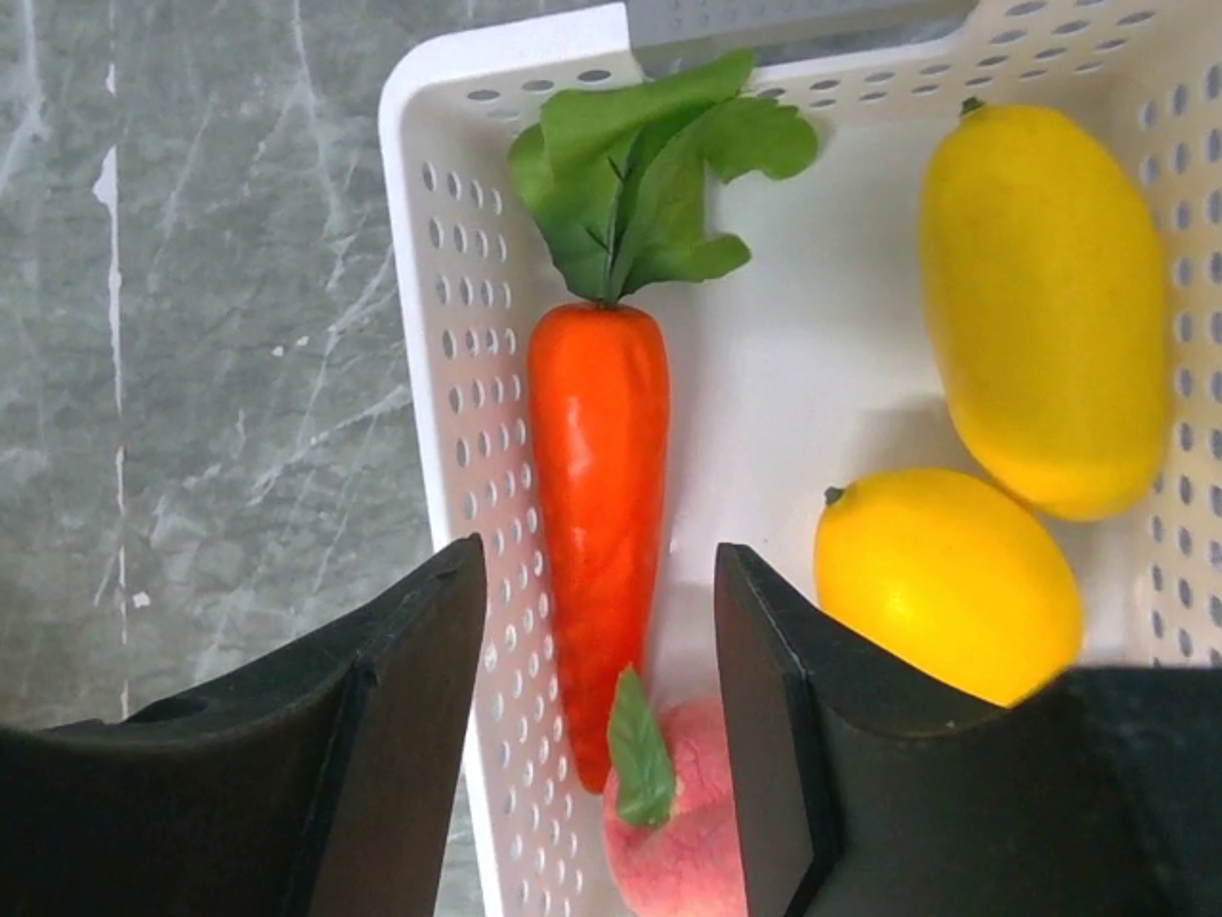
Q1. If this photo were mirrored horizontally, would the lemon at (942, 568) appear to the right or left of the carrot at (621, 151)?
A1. left

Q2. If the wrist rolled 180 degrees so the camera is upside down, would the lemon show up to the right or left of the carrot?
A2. left

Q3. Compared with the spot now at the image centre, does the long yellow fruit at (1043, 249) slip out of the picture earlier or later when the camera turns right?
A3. later

